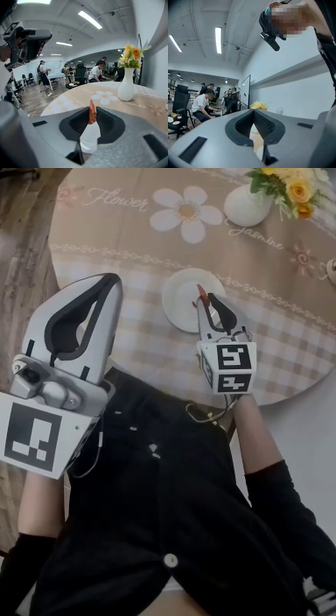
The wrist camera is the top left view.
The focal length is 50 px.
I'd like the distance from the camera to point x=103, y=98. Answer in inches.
about 11.9 inches
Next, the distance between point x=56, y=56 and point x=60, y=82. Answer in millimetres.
about 4183 millimetres
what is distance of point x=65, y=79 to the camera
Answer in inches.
about 185.9 inches
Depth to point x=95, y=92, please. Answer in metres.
about 0.391 metres
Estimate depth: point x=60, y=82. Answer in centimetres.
about 396.6 centimetres
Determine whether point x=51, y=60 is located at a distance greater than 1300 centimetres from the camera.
no
